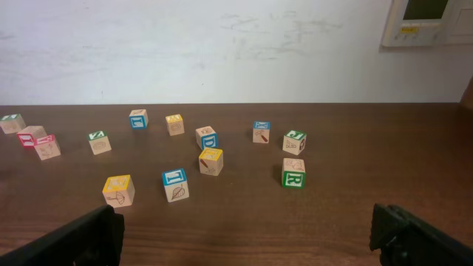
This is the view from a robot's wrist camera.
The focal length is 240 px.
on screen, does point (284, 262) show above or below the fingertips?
Below.

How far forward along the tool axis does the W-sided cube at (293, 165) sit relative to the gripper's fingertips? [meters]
0.222

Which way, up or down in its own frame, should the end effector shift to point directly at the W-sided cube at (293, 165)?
down

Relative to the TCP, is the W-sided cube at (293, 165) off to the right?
Yes.

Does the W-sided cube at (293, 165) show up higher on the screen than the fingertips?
Yes.

